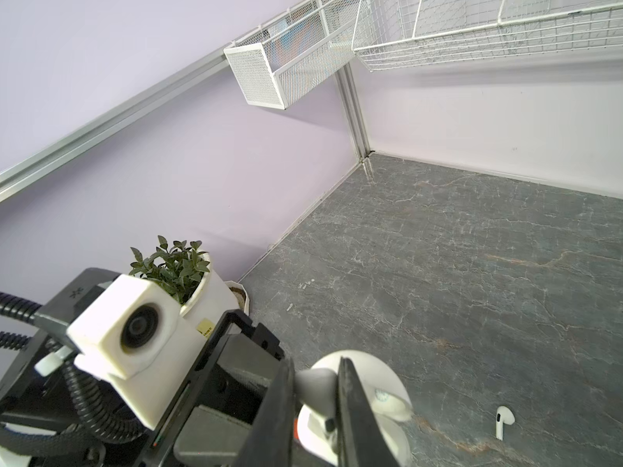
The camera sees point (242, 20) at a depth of 51.8 cm.
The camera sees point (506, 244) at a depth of 44.1 cm.
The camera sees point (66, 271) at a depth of 47.3 cm.
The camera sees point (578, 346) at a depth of 32.3 cm.
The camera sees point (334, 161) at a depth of 78.4 cm.
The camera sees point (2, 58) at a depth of 35.6 cm.
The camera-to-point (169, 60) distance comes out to 46.5 cm.
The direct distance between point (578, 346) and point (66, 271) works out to 78.3 cm.
